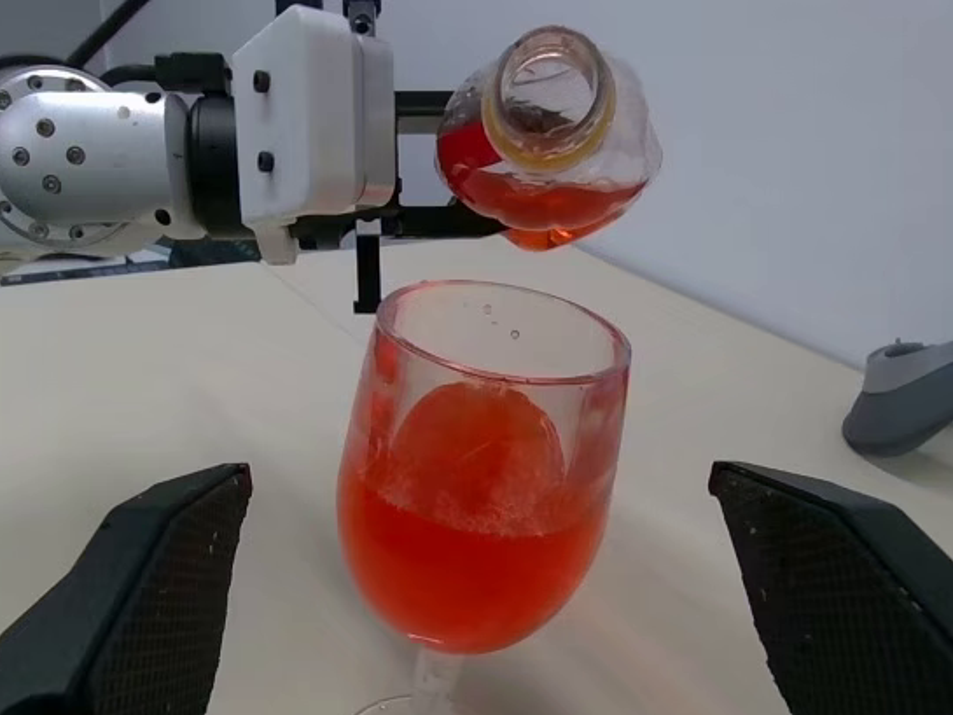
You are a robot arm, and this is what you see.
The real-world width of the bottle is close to fifty-eight millimetres.
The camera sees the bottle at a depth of one hundred eighty-three millimetres.
